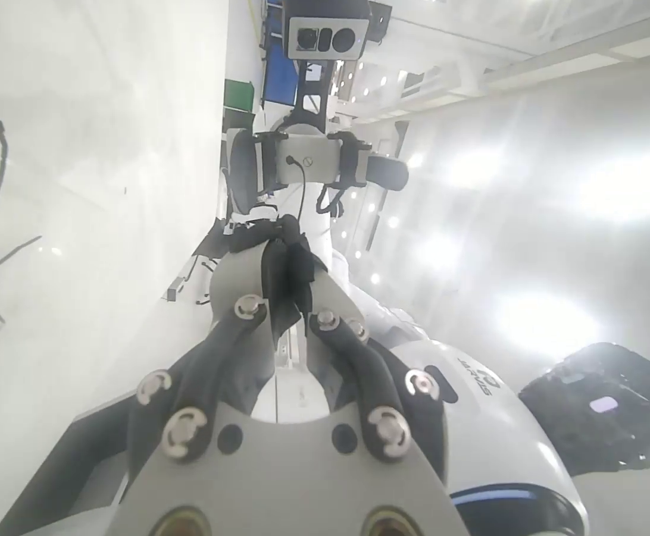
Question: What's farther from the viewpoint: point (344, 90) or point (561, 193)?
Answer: Point (344, 90)

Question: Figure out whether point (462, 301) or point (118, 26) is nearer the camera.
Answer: Point (118, 26)

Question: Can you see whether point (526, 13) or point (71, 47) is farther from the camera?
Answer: Point (526, 13)

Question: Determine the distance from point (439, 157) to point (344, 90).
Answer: 2.48 metres

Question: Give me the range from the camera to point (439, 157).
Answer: 5.16 metres

